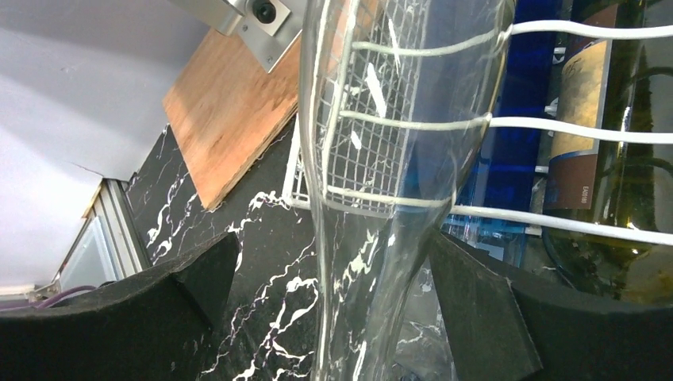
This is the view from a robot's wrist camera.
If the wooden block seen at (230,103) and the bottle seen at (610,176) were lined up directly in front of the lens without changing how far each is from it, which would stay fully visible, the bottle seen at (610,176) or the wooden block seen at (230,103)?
the bottle
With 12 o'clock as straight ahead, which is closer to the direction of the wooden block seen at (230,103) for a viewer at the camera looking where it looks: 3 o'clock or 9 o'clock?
9 o'clock
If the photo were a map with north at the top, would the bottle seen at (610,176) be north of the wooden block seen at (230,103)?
no
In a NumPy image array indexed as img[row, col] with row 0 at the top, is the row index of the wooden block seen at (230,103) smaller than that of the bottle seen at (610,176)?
yes
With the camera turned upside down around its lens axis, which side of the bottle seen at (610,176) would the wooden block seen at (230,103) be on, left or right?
right
